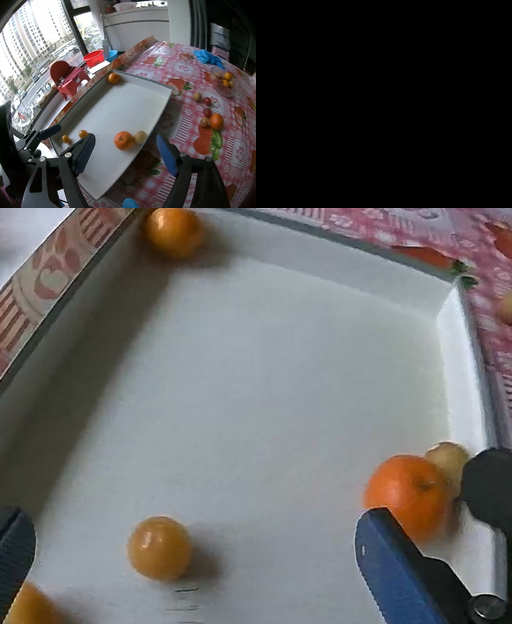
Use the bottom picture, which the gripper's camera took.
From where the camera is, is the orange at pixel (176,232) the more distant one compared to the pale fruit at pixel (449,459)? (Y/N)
Y
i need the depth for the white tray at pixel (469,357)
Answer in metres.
0.23 metres
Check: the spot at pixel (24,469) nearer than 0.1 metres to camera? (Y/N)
N
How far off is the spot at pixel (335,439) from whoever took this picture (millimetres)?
218 millimetres
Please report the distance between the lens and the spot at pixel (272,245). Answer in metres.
0.28 metres
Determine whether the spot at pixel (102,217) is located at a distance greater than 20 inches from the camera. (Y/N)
N
